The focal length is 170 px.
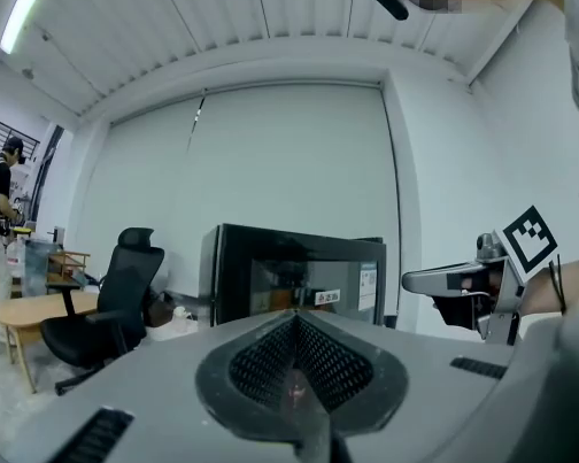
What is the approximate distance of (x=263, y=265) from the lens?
0.753ft

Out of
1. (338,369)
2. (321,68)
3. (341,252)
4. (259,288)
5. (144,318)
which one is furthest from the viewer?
(321,68)

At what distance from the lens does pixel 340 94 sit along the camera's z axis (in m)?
1.23

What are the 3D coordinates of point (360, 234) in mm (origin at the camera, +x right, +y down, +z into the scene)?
(470, 25, 1105)

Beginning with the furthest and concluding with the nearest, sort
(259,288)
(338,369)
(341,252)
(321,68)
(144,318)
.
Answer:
(321,68) → (144,318) → (341,252) → (259,288) → (338,369)

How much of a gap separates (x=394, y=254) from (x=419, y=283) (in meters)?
1.04

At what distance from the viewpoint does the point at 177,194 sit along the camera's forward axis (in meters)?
1.28

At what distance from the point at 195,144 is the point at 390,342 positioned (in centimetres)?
173.1

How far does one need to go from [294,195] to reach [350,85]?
3.928 ft

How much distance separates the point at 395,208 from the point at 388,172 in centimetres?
27.1

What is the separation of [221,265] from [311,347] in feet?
0.49

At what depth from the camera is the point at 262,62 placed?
1.12 metres

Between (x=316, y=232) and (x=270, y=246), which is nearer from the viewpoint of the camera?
(x=270, y=246)

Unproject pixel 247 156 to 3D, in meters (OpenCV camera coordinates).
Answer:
(-0.325, -0.573, 1.247)

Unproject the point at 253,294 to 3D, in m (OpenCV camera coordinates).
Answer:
(-0.047, 0.083, 0.220)

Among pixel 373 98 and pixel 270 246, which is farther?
pixel 373 98

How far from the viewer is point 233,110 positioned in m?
1.32

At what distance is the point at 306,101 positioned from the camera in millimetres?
1255

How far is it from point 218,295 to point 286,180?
1088 mm

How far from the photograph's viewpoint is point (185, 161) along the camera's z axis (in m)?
1.31

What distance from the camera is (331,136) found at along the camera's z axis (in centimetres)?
119.6

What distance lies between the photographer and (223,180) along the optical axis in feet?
4.08

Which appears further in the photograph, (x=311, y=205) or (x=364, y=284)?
(x=311, y=205)
